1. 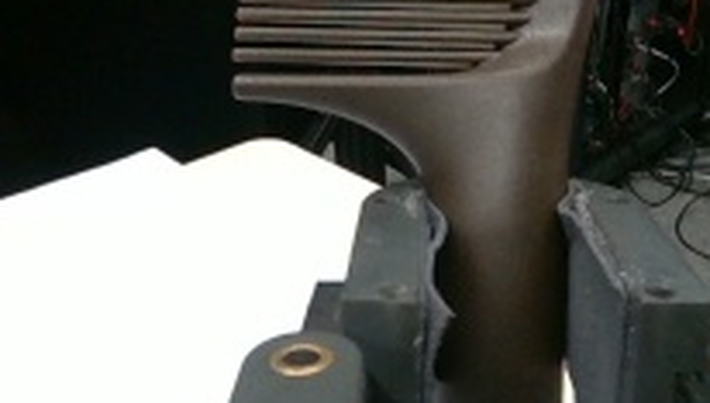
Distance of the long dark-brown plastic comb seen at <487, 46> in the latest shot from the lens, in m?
0.096 meters.
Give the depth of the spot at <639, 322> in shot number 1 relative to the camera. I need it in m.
0.072 meters.
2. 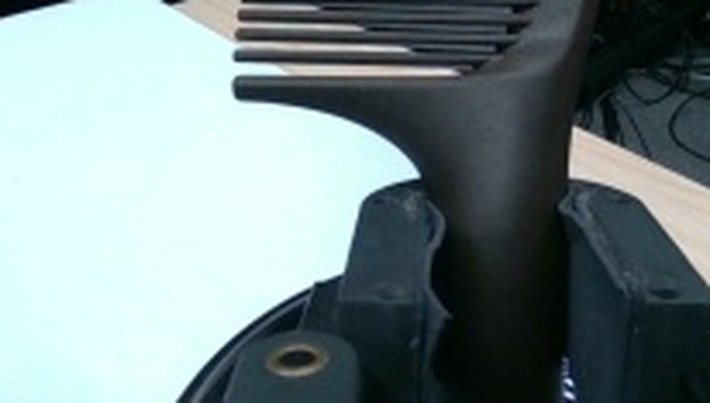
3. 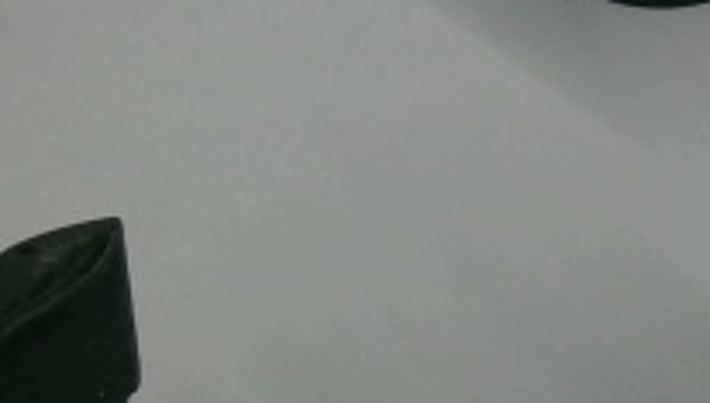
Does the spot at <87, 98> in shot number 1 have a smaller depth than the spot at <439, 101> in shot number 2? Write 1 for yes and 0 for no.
0
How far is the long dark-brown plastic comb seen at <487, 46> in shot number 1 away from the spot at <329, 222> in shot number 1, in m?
0.384 meters.
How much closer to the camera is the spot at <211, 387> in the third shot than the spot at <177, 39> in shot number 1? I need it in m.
0.632 meters.
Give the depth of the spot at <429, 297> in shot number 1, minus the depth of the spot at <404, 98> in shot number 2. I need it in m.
-0.021 meters.
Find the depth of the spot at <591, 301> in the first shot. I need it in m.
0.084 meters.
